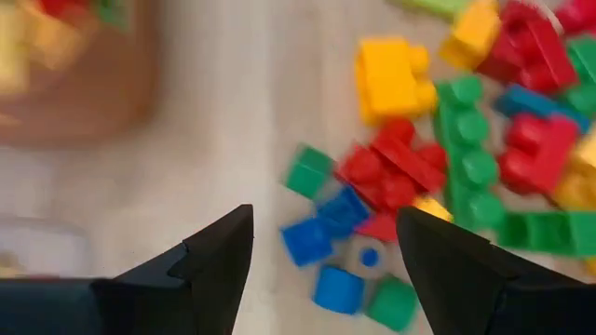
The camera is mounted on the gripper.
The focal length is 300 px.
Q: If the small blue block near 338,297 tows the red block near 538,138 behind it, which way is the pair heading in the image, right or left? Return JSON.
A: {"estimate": "left"}
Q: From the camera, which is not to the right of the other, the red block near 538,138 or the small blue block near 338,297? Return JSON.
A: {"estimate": "the small blue block"}
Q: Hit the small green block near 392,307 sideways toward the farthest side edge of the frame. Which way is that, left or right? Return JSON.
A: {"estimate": "left"}
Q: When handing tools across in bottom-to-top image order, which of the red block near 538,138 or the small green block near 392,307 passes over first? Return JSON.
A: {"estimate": "the small green block"}
